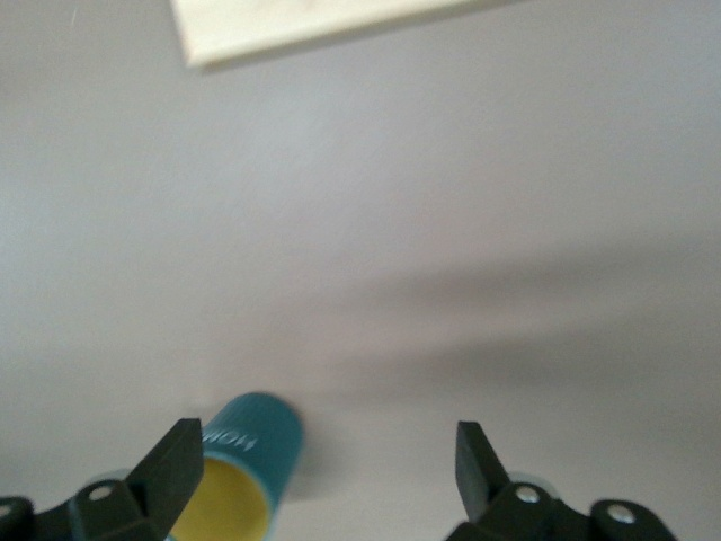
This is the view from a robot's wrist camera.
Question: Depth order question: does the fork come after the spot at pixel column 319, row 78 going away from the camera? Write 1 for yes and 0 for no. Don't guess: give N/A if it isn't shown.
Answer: N/A

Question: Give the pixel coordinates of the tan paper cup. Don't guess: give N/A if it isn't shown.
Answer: N/A

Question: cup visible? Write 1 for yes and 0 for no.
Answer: 1

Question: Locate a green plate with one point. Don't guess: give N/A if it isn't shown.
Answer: N/A

